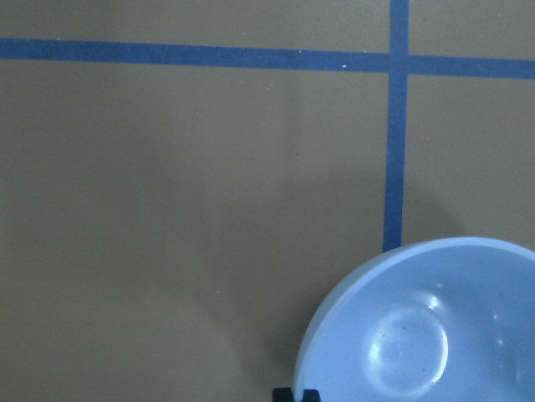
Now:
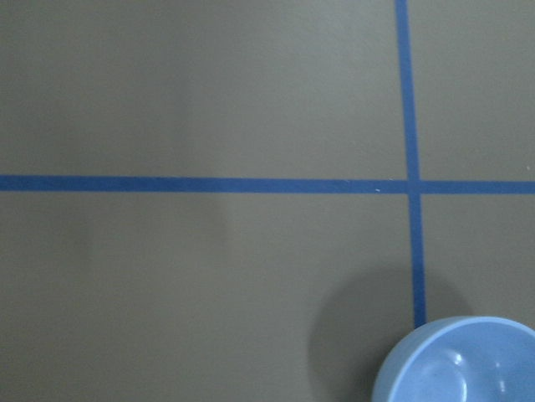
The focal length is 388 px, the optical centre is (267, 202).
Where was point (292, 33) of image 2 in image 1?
out of view
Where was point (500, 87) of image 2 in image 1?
out of view
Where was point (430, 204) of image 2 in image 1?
[420, 90]
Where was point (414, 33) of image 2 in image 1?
out of view
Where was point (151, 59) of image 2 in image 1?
out of view
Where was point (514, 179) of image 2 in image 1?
out of view
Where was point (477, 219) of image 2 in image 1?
[487, 115]
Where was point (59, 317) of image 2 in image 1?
out of view
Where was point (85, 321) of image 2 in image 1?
out of view
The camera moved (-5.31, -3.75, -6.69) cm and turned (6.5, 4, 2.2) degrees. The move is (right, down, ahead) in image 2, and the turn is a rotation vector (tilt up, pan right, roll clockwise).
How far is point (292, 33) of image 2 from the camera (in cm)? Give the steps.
In image 1: out of view, so can't triangulate
Estimated depth ~ 26.1 cm
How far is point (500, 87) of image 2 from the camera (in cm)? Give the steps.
In image 1: out of view, so can't triangulate
Estimated depth ~ 28.4 cm
